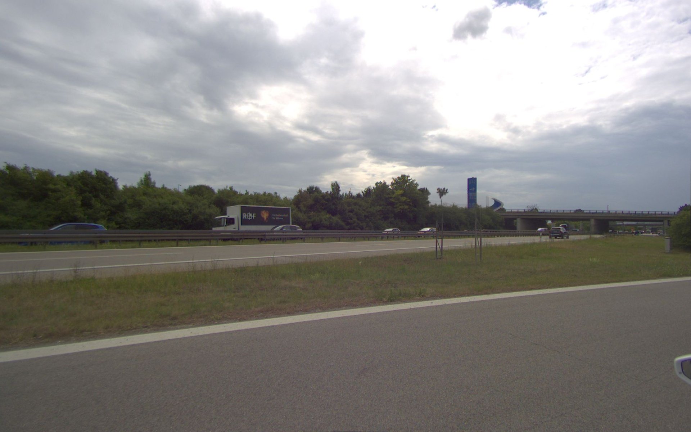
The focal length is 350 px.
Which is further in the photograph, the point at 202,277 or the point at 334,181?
the point at 334,181

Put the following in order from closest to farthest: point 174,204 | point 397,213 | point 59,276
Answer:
point 59,276, point 174,204, point 397,213

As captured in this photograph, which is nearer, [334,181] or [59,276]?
[59,276]

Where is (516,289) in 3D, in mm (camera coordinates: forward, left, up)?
(7499, -3558, -1453)

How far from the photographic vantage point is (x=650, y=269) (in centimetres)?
1074

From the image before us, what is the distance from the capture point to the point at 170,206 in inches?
1503

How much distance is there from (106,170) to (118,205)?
4.82m

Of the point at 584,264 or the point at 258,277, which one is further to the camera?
the point at 584,264

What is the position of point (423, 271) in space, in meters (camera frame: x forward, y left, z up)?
(10.53, -2.24, -1.50)

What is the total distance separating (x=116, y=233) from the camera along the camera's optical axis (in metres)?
18.5

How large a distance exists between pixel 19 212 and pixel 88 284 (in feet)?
106

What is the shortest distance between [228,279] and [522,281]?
278 inches

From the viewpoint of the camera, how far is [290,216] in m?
38.2

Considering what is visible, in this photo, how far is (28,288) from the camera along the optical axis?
6.75 meters

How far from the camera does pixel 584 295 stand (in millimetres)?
7108

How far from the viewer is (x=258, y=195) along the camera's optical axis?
5302 cm

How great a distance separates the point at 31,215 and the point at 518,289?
3832 cm

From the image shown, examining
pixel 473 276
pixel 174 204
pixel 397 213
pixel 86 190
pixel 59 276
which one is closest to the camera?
pixel 59 276

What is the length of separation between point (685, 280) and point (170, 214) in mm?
40157

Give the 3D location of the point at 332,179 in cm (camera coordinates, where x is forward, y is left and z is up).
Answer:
(6333, 277, 669)

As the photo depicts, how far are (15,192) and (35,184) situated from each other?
208cm

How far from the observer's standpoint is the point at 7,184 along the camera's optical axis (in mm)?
31817

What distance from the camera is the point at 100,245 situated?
17.9 metres
